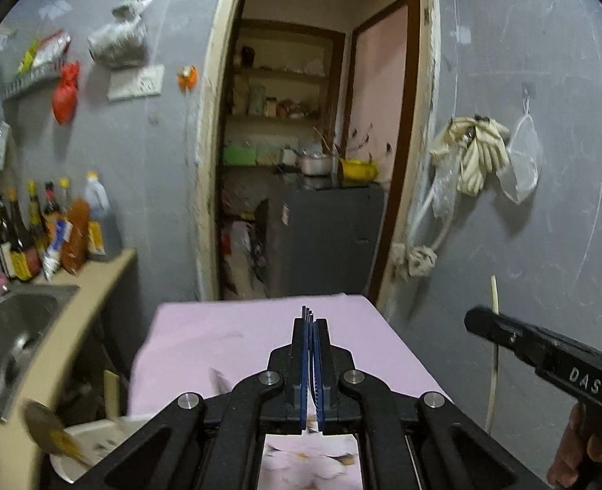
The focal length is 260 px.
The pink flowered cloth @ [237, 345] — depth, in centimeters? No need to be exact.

40 cm

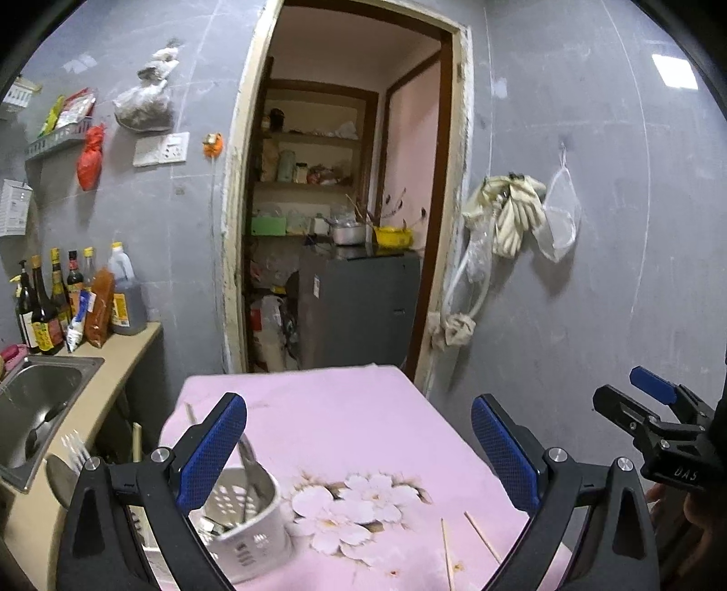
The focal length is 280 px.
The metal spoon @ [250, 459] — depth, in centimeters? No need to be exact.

19 cm

